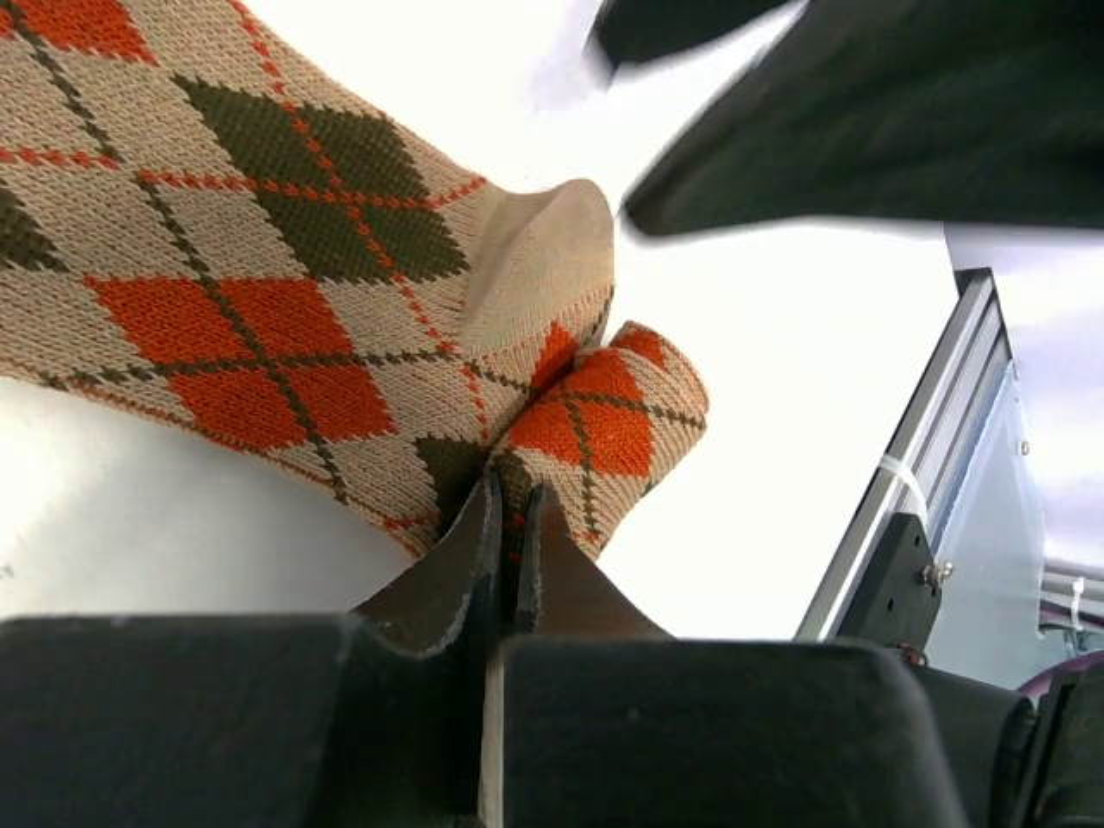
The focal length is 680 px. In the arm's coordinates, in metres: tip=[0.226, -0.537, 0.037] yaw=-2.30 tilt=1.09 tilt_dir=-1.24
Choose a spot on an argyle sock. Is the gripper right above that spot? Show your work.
Argyle sock: pixel (250, 266)
Where the gripper would land: (465, 490)
Offset right in the image ≈ -0.055 m
Offset up in the image ≈ 0.043 m
Image right, in the arm's axes = (cos(yaw), sin(yaw)) = (cos(-2.30), sin(-2.30)) = (-0.666, -0.746)
Image up, in the arm's axes = (-sin(yaw), cos(yaw)) = (0.746, -0.666)
Move = offset right × image right + offset up × image up = -0.055 × (-0.666, -0.746) + 0.043 × (0.746, -0.666) = (0.069, 0.012) m
New position = tip + move = (0.226, -0.537) + (0.069, 0.012) = (0.295, -0.525) m
Length of the move = √(0.069² + 0.012²) = 0.070 m
Lined up (within 0.02 m)? 0.070 ≥ 0.02, so no
